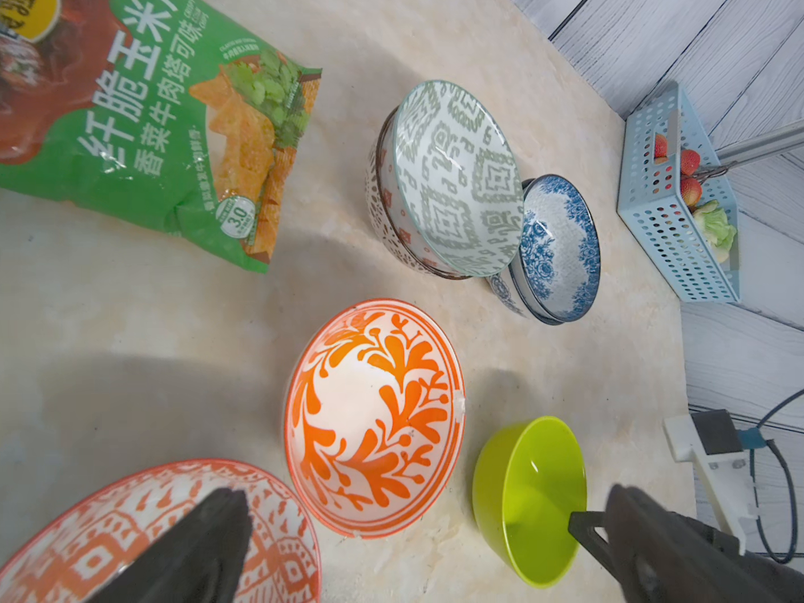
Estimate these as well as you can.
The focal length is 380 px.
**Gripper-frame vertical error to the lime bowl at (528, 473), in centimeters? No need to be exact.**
It's 20 cm down.

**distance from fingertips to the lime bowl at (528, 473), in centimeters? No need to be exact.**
Something like 27 cm.

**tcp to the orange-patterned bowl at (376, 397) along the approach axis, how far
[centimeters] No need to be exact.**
About 13 cm, forward only.

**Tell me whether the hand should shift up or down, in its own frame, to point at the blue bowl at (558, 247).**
It's down.

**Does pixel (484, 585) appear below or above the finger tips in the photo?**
Pixel (484, 585) appears below the finger tips in the photo.

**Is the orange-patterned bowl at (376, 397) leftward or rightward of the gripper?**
Going by the photo, left.

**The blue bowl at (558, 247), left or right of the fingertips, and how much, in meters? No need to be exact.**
0.14 m right or so.

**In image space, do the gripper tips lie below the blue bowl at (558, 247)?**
Yes.

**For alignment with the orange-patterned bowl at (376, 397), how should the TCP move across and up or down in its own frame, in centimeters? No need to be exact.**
Shift 2 cm left and 9 cm down.

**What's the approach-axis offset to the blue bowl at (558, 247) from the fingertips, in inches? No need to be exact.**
I'd say 11 in.

